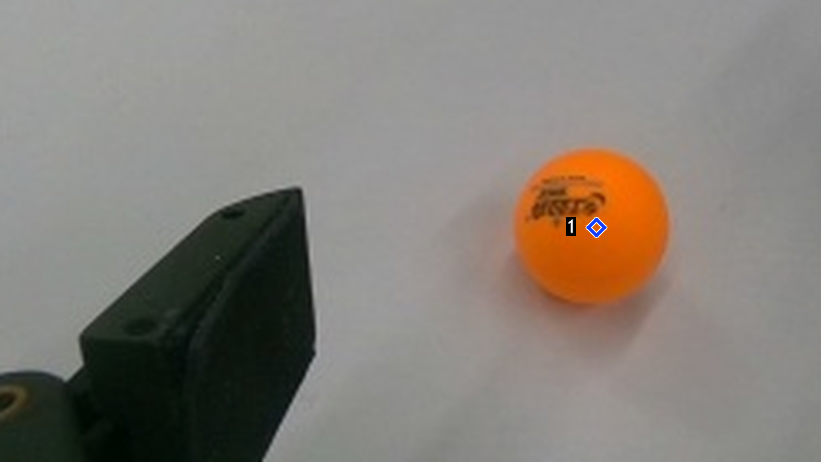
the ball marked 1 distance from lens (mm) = 171
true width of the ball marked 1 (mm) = 39
